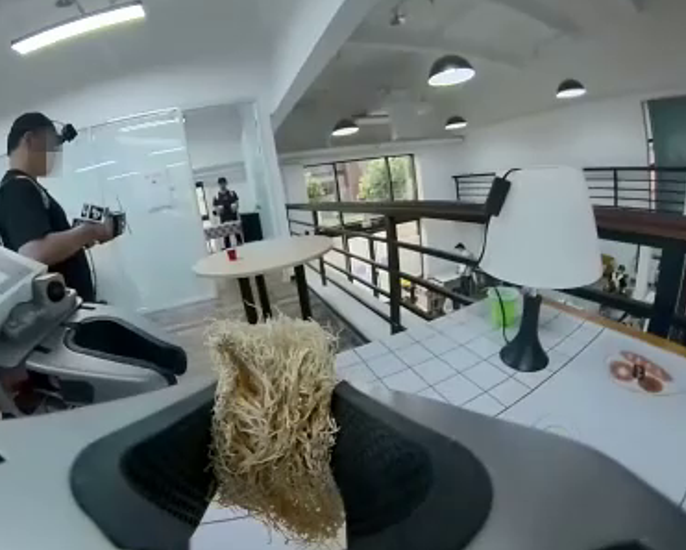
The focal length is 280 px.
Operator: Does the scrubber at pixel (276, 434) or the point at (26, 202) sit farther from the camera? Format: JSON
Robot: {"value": "point at (26, 202)"}
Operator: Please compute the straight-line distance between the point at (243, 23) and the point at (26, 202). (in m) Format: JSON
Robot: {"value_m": 3.5}
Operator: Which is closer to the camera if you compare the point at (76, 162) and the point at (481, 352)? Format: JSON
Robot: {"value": "point at (481, 352)"}
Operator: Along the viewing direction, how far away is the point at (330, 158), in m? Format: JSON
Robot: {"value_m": 6.0}
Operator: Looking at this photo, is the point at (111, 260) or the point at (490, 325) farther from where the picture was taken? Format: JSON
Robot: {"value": "point at (111, 260)"}
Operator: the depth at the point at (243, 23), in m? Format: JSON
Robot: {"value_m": 2.5}
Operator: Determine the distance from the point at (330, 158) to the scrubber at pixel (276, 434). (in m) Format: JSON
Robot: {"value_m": 6.5}
